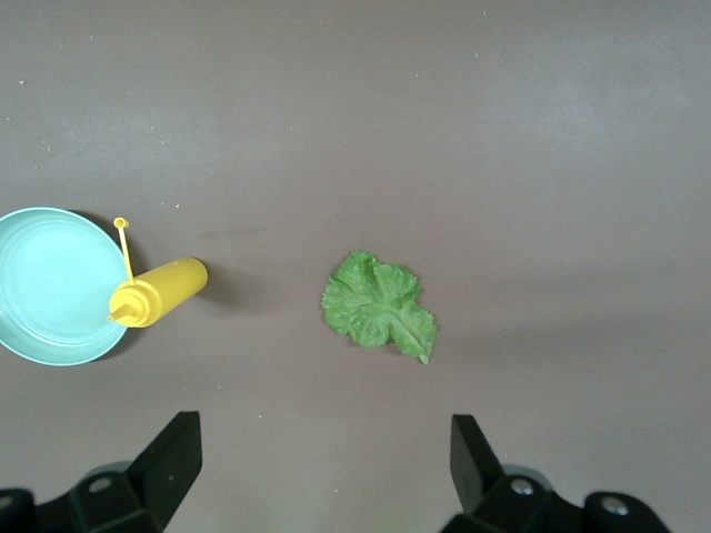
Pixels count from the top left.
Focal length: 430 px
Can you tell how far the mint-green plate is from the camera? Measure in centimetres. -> 53.4 cm
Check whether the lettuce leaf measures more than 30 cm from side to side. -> No
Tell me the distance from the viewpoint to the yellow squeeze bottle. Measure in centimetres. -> 39.5 cm
